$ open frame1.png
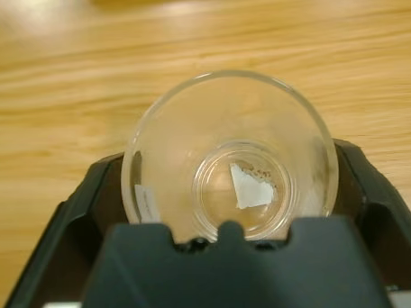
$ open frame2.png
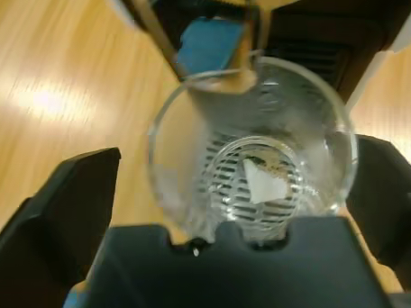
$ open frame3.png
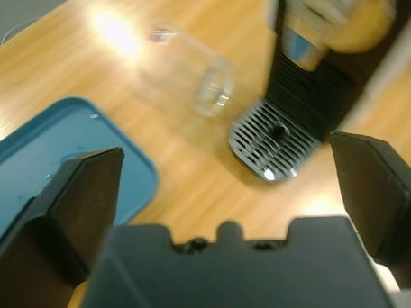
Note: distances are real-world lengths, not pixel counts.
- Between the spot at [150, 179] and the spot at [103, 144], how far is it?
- Around 7.1 centimetres.
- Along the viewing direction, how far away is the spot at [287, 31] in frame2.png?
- Around 8.5 centimetres.
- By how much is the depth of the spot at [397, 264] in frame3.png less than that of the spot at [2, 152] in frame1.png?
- 13.6 centimetres.
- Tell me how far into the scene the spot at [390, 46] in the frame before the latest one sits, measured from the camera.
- Around 8.2 centimetres.
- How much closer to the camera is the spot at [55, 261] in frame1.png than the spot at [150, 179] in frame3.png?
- 22.2 centimetres.
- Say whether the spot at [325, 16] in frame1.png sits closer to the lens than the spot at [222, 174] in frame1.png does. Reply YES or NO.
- NO.
